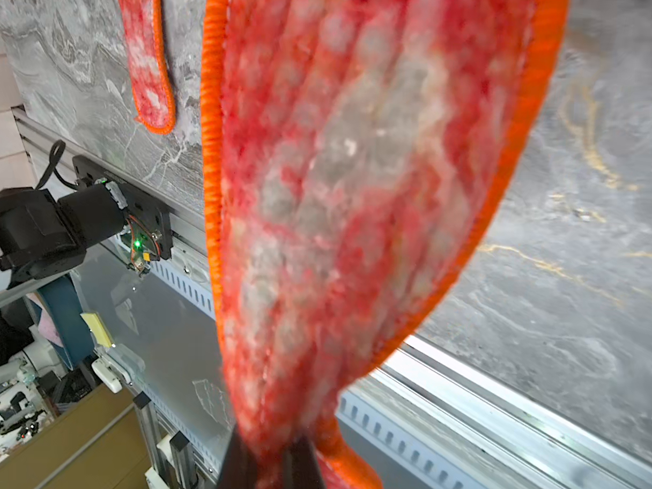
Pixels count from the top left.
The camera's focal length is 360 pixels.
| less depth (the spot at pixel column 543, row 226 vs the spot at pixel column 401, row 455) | spot at pixel column 543, row 226 |
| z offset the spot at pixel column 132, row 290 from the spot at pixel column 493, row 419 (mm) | 265 |
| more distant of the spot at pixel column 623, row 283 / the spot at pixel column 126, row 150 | spot at pixel column 126, row 150 |
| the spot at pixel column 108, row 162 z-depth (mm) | 399 |
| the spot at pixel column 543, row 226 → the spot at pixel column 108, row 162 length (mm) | 430 |
